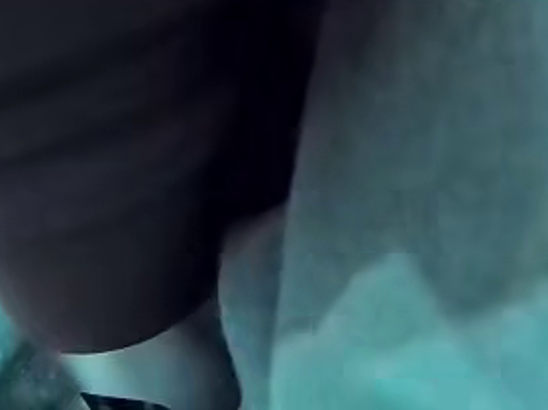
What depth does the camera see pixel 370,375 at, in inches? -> 2.3 inches
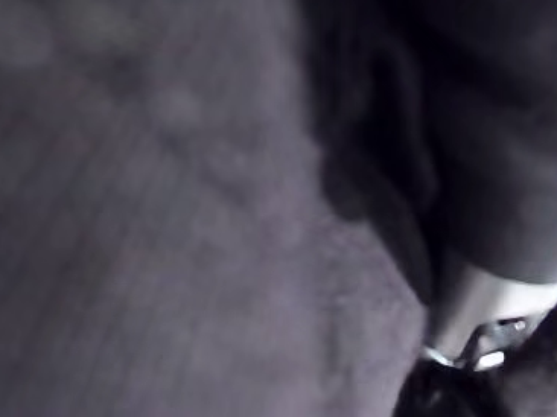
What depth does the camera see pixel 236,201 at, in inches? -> 2.5 inches
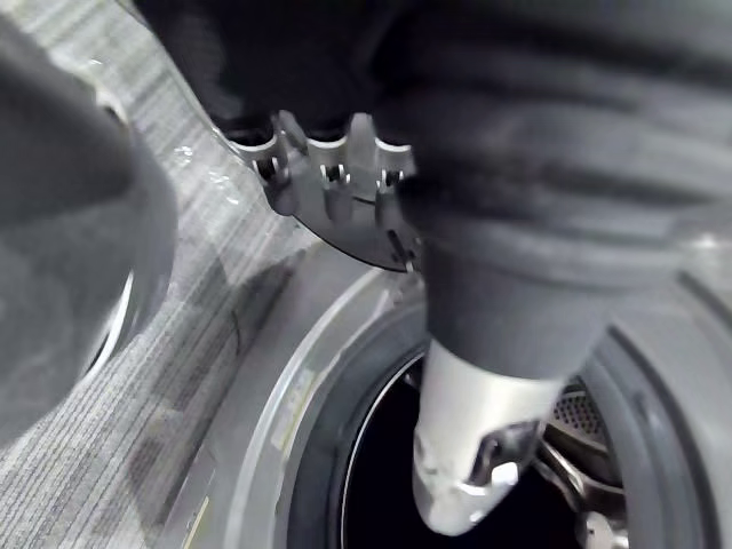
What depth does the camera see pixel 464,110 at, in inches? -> 1.9 inches
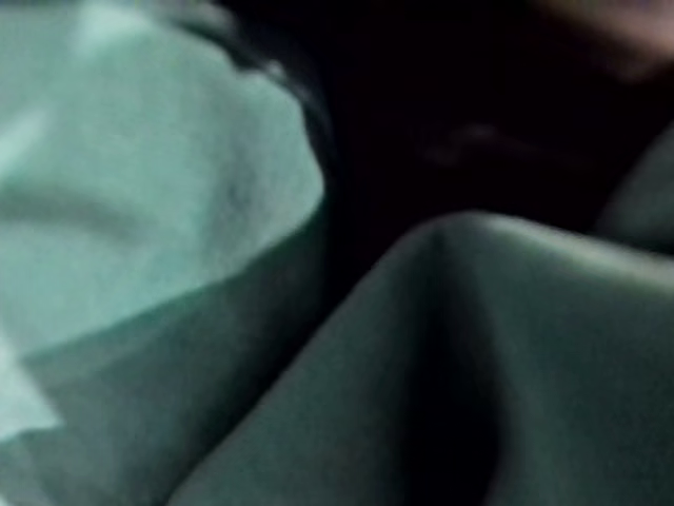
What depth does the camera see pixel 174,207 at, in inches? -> 2.5 inches
